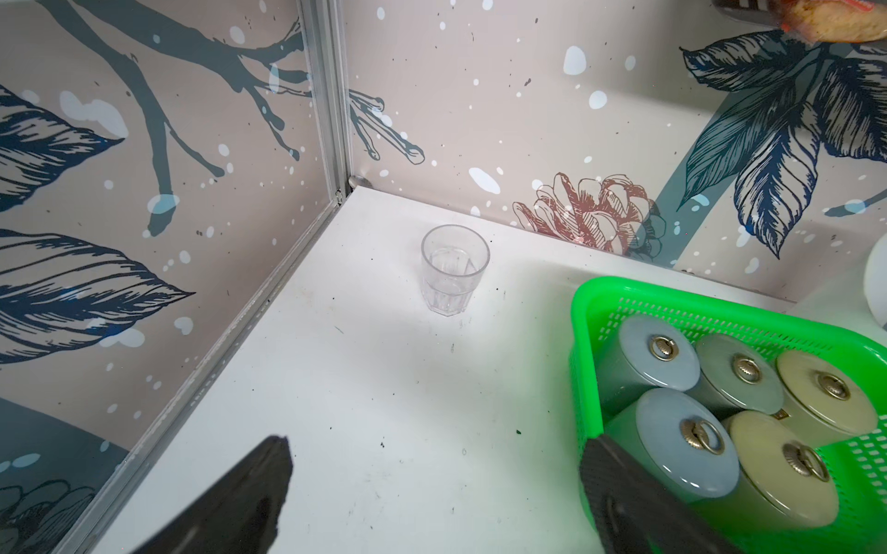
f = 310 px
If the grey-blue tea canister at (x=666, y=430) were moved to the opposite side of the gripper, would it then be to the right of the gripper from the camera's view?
no

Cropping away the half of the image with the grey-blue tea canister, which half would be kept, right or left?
left

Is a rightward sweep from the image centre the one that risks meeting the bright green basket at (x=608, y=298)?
yes

